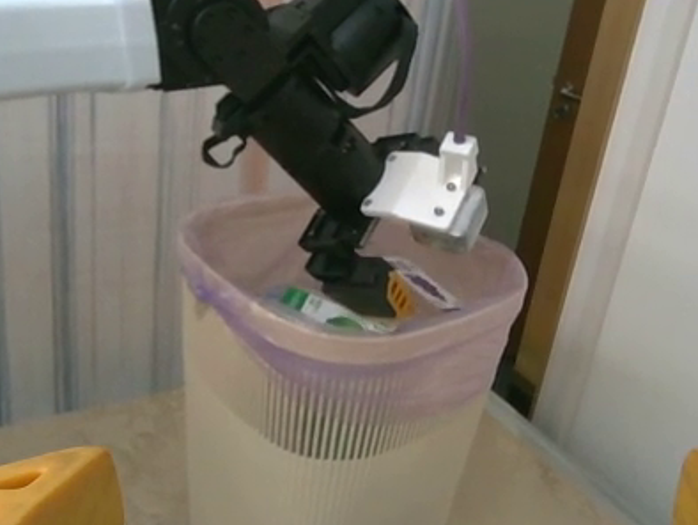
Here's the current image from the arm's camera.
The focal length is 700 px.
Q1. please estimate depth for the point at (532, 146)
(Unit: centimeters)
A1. Roughly 252.8 centimeters.

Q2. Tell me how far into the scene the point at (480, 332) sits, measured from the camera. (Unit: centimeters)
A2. Roughly 51.1 centimeters.

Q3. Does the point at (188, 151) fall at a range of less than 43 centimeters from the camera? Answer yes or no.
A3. No.

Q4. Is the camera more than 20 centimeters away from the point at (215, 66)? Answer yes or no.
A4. Yes.

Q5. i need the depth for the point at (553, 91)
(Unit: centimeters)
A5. Roughly 231.2 centimeters.

